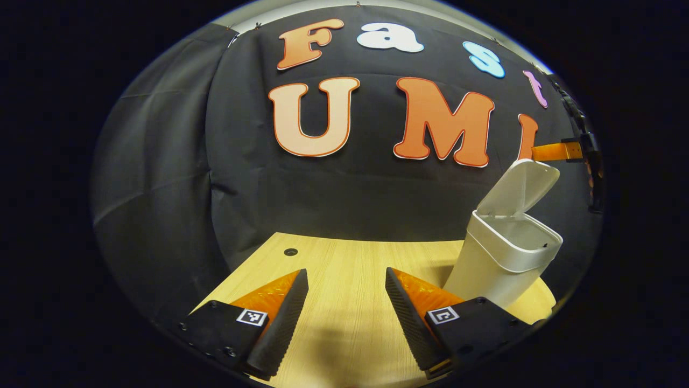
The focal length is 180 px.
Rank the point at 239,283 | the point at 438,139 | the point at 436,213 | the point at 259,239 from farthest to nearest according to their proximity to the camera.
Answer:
1. the point at 259,239
2. the point at 436,213
3. the point at 438,139
4. the point at 239,283

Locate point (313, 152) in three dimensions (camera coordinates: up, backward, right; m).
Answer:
(0.178, -0.585, -0.109)

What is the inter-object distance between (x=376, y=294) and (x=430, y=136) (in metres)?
0.590

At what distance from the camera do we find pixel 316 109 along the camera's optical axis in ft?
1.697

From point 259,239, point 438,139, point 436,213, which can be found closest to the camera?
point 438,139

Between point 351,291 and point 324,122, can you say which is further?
point 324,122

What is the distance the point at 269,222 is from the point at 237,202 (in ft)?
0.651

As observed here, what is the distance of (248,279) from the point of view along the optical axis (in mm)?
443

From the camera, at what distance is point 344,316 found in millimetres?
341

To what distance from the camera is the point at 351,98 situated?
19.09 inches

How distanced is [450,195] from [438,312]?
0.617 metres

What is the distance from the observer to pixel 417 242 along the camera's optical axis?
2.211 ft

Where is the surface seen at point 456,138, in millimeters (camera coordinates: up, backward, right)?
(230, -477, 390)

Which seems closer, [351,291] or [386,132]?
[351,291]

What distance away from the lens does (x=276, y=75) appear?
0.473m

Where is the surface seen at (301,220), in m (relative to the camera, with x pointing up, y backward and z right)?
(-0.114, -0.714, -0.180)

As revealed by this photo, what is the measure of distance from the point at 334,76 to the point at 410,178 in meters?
0.493

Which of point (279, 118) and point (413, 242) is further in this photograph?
point (413, 242)

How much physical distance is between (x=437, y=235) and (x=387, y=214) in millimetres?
252

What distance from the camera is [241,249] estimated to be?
628 mm

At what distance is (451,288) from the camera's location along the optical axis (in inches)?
12.98

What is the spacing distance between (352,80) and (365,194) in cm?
47.2

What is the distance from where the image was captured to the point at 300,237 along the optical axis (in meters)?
0.769
